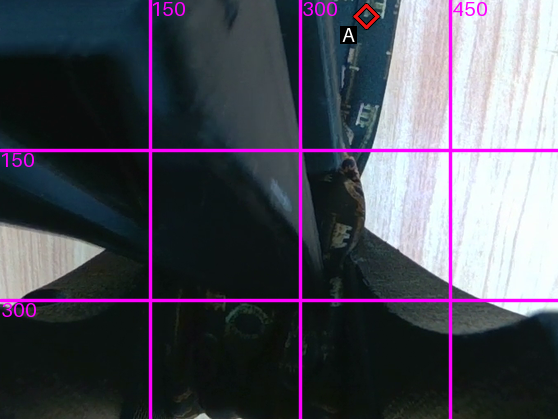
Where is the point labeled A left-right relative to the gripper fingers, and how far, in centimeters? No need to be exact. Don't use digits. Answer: Three centimetres to the right
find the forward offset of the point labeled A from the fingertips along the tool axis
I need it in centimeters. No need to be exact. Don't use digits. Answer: Three centimetres
